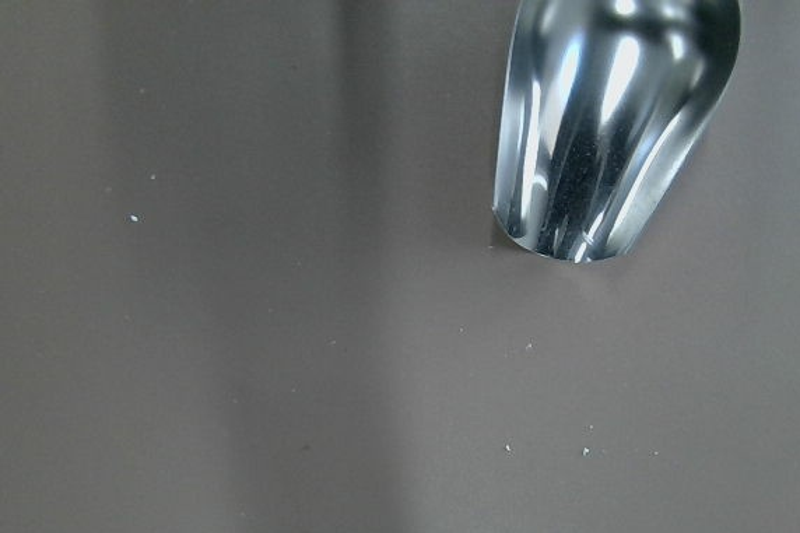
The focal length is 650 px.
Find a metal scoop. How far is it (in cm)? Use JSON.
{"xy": [617, 83], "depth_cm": 29.8}
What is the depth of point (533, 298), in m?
0.332
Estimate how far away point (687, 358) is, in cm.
33.3
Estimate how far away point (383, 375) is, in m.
0.338
